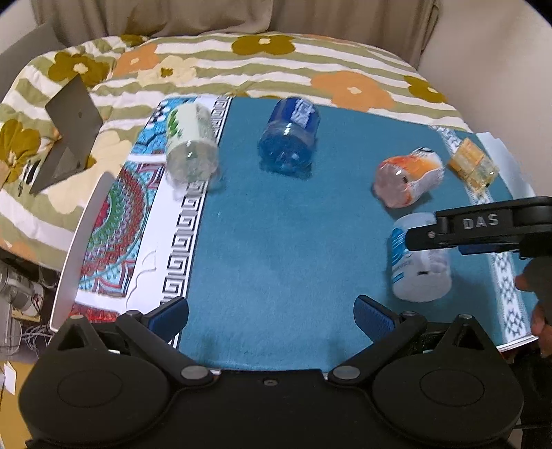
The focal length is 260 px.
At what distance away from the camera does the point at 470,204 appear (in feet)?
1.007

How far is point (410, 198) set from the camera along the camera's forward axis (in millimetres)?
256

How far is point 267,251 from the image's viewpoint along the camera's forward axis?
259 millimetres

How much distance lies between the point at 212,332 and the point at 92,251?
161 millimetres

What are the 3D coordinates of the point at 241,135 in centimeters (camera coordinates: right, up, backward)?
(-4.1, 14.4, -33.4)

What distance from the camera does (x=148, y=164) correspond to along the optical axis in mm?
304

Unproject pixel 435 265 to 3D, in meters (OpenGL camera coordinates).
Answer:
(0.142, -0.022, -0.189)

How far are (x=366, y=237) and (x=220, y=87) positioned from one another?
0.706m

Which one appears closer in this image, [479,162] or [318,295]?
[318,295]

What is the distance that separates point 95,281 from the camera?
0.222 m

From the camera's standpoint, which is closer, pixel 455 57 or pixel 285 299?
pixel 285 299

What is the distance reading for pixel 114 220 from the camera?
0.257 m

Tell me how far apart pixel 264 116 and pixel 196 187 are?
160 mm

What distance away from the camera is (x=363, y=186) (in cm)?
30.4

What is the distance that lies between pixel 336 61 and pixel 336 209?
0.837m

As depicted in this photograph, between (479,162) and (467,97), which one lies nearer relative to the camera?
(479,162)

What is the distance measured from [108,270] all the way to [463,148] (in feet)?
1.655

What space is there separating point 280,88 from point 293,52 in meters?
0.278

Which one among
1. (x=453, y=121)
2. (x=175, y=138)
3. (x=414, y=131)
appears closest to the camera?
(x=175, y=138)

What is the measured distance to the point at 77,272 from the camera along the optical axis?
0.215 metres

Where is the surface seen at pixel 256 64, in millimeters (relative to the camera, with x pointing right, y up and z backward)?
(-50, 622, -758)

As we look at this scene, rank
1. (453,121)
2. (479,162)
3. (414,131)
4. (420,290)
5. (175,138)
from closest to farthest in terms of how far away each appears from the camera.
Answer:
(420,290) < (175,138) < (479,162) < (414,131) < (453,121)

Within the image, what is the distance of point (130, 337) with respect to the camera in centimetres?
7.5
